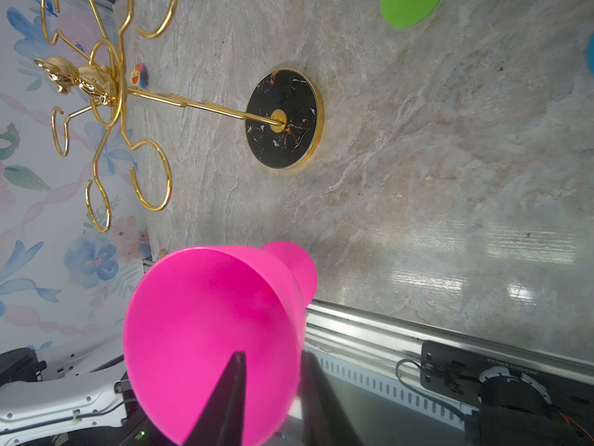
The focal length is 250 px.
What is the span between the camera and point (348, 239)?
43.0cm

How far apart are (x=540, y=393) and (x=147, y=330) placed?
452mm

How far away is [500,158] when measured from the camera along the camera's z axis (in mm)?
321

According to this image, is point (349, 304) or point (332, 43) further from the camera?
point (349, 304)

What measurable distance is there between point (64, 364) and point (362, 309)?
0.500 metres

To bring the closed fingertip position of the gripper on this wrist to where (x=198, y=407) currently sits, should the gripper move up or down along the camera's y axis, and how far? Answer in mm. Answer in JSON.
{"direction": "down", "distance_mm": 42}

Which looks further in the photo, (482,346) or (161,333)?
(482,346)

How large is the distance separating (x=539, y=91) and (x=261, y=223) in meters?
0.427

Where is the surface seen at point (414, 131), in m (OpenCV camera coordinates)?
(0.159, -0.118, 0.358)

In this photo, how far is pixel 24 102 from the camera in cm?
53.7

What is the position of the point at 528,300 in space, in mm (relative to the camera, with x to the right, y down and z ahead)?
(280, 88, 330)

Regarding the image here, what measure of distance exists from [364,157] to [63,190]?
0.748m

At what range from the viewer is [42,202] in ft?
1.868

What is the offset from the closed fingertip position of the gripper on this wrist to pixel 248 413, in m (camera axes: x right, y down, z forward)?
(-0.017, 0.038, 0.028)

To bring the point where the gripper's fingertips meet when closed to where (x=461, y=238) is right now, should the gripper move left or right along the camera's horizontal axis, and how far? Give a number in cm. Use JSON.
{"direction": "right", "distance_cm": 22.4}

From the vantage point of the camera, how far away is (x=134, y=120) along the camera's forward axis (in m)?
0.688

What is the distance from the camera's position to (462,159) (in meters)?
0.338

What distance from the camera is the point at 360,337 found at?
0.447 metres

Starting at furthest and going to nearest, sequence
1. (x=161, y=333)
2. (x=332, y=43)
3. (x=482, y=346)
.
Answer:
(x=332, y=43) > (x=482, y=346) > (x=161, y=333)

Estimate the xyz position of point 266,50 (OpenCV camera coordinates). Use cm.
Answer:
(-5.7, -29.0, 44.6)

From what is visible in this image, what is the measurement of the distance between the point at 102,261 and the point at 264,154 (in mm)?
608

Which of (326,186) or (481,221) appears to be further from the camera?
(326,186)

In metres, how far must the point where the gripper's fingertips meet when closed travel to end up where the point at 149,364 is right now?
0.078

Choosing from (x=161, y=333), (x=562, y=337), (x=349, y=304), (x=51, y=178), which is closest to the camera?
(x=161, y=333)

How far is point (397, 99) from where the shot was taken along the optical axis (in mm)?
362

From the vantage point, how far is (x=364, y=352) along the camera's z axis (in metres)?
0.448

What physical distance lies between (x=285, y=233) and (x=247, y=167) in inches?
5.95
